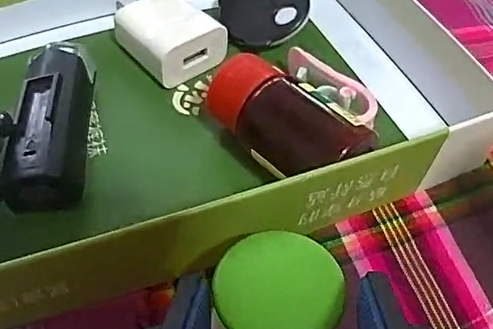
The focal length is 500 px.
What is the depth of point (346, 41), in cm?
23.1
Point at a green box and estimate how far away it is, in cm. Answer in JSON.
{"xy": [431, 88], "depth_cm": 20.6}
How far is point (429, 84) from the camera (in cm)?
20.7
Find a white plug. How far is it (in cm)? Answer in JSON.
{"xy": [175, 40], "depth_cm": 18.5}
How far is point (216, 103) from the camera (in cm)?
16.7
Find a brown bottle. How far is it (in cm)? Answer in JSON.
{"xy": [287, 128], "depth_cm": 15.2}
